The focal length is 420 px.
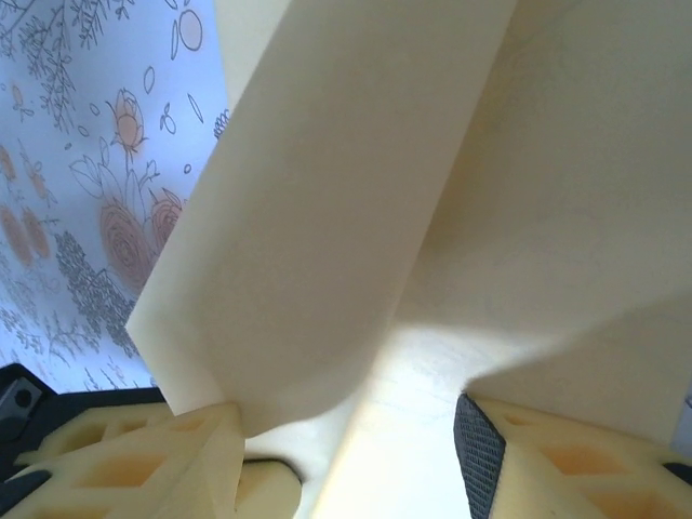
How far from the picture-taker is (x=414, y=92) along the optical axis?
6.7cm

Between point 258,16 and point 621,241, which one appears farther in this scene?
point 258,16

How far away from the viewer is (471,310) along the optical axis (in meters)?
0.084

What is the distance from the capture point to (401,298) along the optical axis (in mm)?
93

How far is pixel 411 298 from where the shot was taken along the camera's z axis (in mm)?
92

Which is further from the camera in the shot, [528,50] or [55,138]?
[55,138]

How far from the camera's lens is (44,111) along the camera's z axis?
0.172 metres

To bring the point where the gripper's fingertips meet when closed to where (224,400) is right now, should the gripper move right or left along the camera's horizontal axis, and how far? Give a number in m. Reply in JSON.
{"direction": "left", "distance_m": 0.028}

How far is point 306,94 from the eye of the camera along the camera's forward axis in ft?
0.226

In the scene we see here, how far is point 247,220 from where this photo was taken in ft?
0.250

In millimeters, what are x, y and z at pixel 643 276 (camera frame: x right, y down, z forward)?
(45, 3, 64)

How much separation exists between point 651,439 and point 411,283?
5.0 cm

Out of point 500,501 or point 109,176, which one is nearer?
point 500,501

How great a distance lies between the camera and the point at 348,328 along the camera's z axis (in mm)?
90

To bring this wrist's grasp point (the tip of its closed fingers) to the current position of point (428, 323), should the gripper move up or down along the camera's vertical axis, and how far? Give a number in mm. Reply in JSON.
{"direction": "up", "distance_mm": 22}

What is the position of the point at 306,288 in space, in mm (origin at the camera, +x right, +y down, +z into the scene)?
(-8, 6, 83)

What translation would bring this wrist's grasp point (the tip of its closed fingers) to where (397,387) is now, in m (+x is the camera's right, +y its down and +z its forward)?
(0.011, -0.004, 0.010)

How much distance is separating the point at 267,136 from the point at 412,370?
0.061 m

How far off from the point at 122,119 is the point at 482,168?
122mm

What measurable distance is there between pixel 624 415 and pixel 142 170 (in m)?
0.148

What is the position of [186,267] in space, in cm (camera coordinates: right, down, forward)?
(-3.1, 0.2, 8.0)

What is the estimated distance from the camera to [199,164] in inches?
4.77

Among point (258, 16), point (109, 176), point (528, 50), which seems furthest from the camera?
point (109, 176)

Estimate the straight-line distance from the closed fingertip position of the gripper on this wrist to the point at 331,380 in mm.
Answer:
10

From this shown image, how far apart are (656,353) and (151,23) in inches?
5.40

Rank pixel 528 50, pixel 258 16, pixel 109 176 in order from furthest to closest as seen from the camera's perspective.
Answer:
pixel 109 176
pixel 258 16
pixel 528 50
